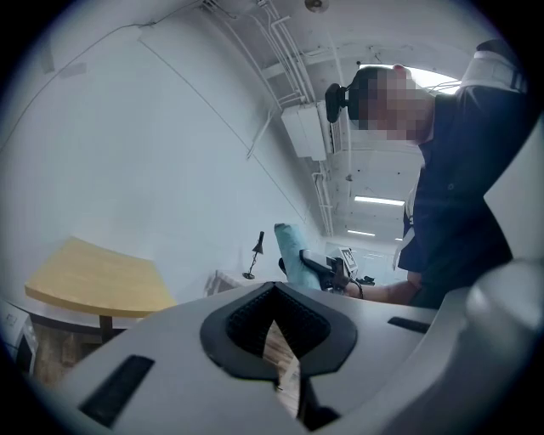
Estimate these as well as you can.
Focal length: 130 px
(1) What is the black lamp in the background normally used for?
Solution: Lighting up a work area
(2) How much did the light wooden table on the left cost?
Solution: I can't tell the table's price from the photo.
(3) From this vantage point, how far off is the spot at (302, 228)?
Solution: 3.31 m.
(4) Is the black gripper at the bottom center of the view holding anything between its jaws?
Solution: No, it looks empty
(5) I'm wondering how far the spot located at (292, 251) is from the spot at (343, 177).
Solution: 3.93 m.
